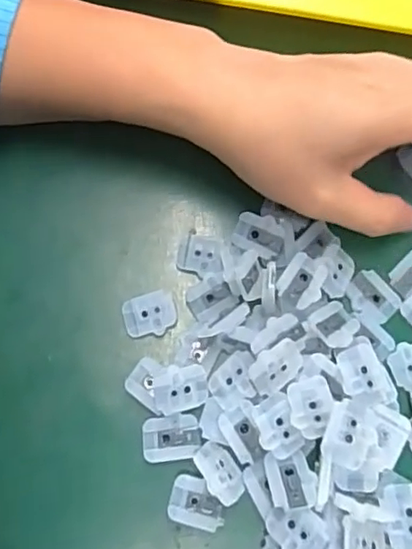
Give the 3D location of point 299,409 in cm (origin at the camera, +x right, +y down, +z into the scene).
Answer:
(3.5, 4.8, 22.4)

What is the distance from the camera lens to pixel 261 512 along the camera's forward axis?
0.232 meters

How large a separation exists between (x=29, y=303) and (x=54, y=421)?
48mm

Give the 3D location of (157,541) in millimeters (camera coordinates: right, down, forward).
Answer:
(-17, 95, 235)

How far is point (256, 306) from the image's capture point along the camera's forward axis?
0.821ft

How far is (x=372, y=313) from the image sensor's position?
0.821 feet

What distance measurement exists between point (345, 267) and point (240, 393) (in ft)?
0.226

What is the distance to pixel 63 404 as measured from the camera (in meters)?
0.243

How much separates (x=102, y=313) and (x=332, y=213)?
0.340 feet

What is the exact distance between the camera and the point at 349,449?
0.712 ft

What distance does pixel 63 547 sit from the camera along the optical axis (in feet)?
0.770

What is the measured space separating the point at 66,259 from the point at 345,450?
13.5 centimetres

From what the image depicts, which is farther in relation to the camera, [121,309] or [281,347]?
[121,309]

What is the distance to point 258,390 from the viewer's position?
229mm

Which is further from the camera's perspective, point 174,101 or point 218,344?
point 218,344

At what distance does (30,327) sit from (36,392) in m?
0.026

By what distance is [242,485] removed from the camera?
0.768ft

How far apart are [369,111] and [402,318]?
0.302 ft

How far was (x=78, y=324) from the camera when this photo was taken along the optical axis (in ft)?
0.820

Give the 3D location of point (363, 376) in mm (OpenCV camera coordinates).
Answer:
(60, 37, 230)
